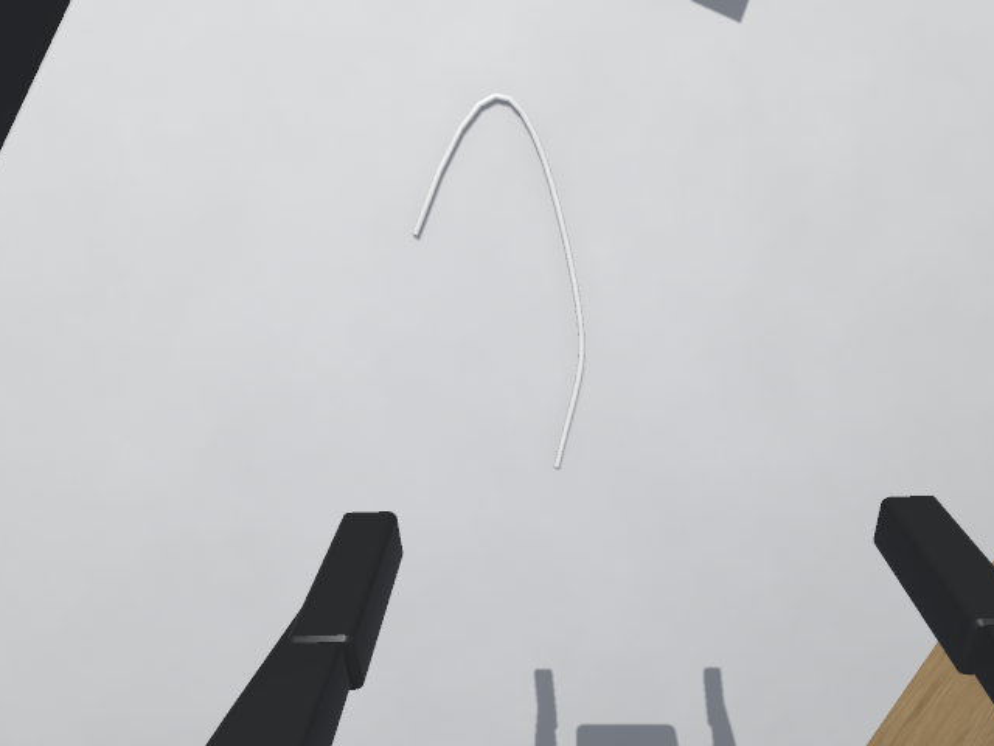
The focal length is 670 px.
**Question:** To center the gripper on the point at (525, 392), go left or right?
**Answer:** Left

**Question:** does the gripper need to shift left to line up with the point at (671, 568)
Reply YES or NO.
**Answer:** NO

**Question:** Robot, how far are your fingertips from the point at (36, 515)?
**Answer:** 0.327 metres

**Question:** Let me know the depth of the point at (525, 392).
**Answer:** 0.329 metres

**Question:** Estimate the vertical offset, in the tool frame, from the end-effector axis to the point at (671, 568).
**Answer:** Down: 0.183 metres

